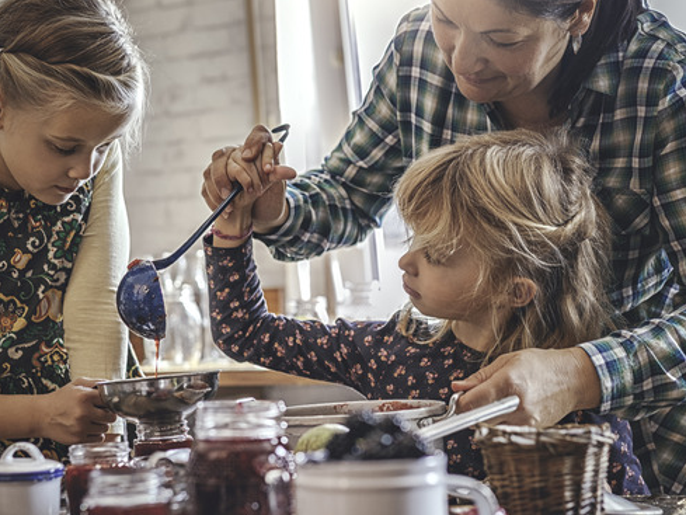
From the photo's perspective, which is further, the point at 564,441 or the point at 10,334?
the point at 10,334

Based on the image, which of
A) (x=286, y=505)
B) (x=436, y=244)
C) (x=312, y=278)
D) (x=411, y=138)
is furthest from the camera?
(x=312, y=278)

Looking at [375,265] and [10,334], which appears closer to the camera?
[10,334]

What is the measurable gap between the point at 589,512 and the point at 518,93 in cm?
82

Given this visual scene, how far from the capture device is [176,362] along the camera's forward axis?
3.84 meters

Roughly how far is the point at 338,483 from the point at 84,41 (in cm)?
122

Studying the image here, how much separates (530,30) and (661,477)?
2.36 feet

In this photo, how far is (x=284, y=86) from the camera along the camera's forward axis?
172 inches

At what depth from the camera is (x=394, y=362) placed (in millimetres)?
1846

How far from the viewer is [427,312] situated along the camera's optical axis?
1.73 meters

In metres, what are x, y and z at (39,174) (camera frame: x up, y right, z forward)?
(0.13, -0.48, 1.83)

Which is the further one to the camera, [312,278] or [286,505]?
[312,278]

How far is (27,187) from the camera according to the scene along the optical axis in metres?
1.86

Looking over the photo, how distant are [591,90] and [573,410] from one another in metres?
0.56

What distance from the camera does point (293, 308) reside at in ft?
12.2

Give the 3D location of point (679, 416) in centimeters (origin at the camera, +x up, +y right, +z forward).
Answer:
(-24, 52, 180)

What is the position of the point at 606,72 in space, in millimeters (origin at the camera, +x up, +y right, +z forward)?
(279, 398, 1759)

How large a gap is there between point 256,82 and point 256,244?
61 cm

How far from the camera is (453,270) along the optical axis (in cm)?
171

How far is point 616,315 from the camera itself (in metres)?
1.76

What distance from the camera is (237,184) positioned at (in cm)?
179

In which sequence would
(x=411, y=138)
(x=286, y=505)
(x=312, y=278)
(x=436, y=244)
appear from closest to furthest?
(x=286, y=505), (x=436, y=244), (x=411, y=138), (x=312, y=278)

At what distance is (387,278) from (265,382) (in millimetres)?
933
